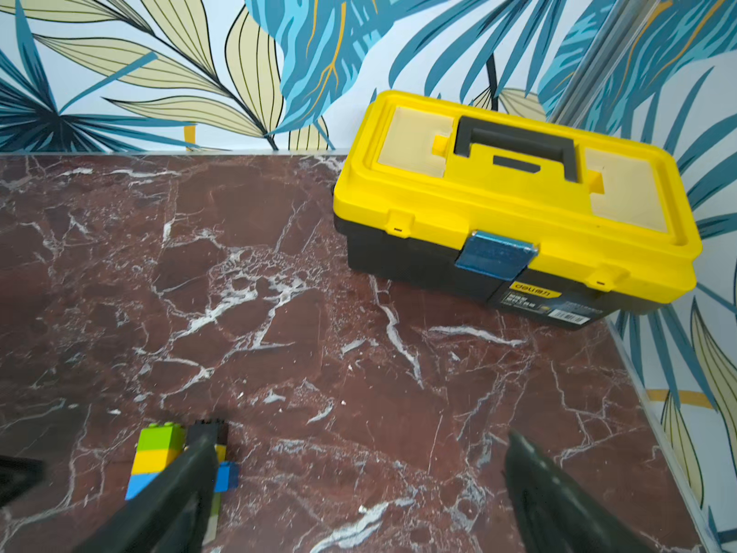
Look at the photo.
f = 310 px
### Find the depth of the yellow-and-black toolbox at 513,211.
About 11.8 inches from the camera.

### Which lies at a shorter distance from the camera: point 333,442 or point 161,310?
I'd say point 333,442.

### Which is further off, point 422,199 or point 117,411?
Looks like point 117,411.

